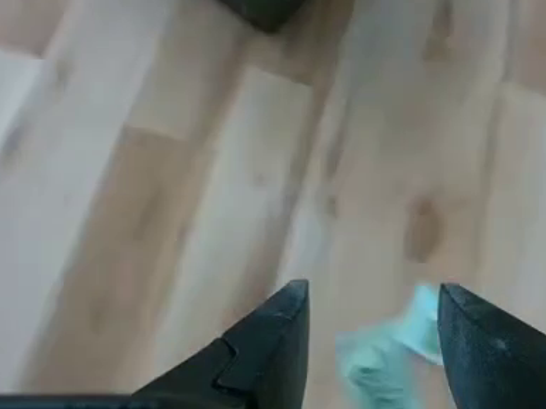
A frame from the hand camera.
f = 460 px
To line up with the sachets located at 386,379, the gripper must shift right.
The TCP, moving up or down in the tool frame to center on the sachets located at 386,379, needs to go 8.0 centimeters down.
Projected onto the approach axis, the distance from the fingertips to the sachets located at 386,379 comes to 7.4 centimeters.
